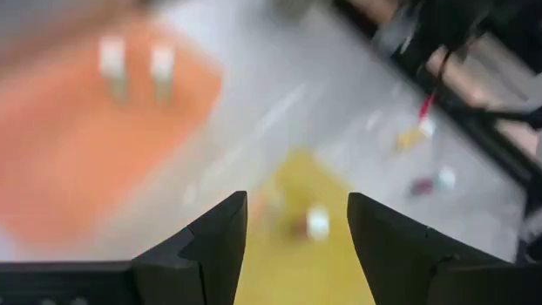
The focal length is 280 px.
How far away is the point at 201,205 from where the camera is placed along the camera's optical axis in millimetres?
363

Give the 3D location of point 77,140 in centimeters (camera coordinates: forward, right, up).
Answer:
(34.6, -23.7, 1.5)

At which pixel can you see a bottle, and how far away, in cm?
[317,223], 32.8 cm

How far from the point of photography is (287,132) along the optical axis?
1.432ft

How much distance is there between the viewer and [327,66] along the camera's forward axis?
0.52 metres

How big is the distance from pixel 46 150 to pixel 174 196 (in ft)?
0.51

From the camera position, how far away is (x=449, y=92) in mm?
597

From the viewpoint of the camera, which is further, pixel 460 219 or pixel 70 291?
pixel 460 219

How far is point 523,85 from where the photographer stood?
71.3cm

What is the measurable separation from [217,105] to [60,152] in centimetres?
20.3

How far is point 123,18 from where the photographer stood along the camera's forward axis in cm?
42.0

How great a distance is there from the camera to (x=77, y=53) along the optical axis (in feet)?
1.24

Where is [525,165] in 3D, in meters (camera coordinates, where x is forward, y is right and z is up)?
(0.562, 0.519, -0.026)

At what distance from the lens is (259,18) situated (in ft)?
1.68

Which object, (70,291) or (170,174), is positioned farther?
(170,174)

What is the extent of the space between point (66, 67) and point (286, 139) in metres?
0.31

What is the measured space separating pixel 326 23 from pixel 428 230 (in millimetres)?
571

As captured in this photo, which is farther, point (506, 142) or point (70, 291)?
point (506, 142)
